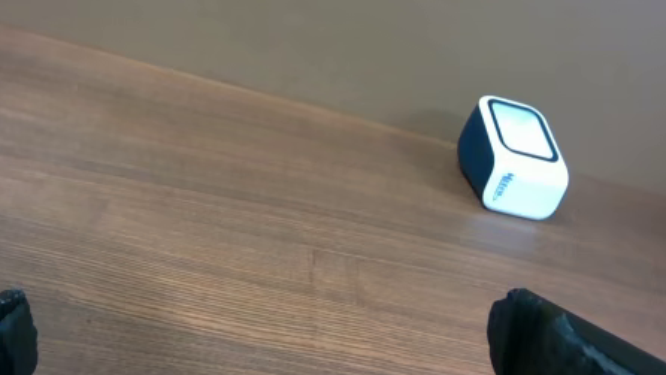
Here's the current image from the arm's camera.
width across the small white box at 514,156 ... 0.123 m
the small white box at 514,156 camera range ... 0.505 m
